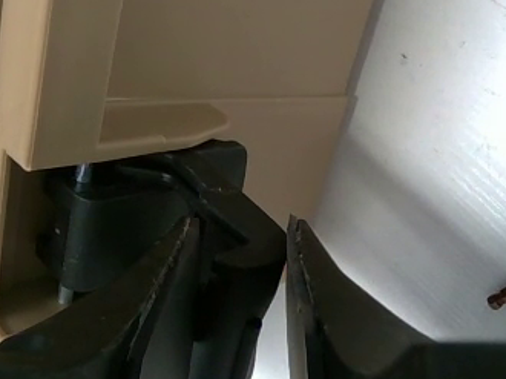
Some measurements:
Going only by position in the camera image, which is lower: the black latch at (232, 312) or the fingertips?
The black latch at (232, 312) is lower in the camera image.
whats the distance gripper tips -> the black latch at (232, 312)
Estimated at 0.9 in.
